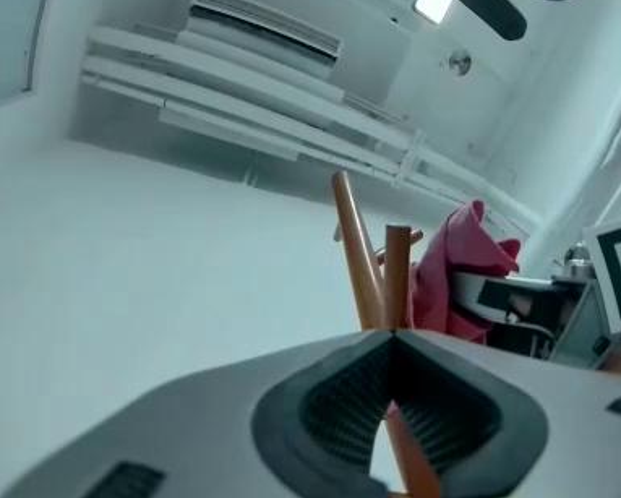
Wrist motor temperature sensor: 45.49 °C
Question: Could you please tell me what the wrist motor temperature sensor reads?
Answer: The wrist motor temperature sensor reads 45.49 °C.

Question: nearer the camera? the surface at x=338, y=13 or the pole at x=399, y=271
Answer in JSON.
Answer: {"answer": "pole at x=399, y=271"}

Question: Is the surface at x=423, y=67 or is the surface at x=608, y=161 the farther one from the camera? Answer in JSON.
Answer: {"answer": "surface at x=423, y=67"}

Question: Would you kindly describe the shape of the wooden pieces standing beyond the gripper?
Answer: They are long, straight and rod-like.

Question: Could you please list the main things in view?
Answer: Gripper fingers, wooden rods, pink cloth, white wall, ceiling pipes, ceiling light.

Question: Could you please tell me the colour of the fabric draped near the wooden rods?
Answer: The fabric is a pinkish red.

